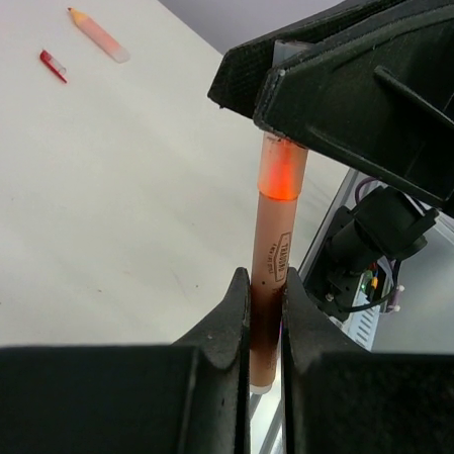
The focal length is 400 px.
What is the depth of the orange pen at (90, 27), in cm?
53.8
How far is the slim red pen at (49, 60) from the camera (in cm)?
46.5
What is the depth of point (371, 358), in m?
0.035
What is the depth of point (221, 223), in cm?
48.6
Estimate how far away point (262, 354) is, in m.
0.129
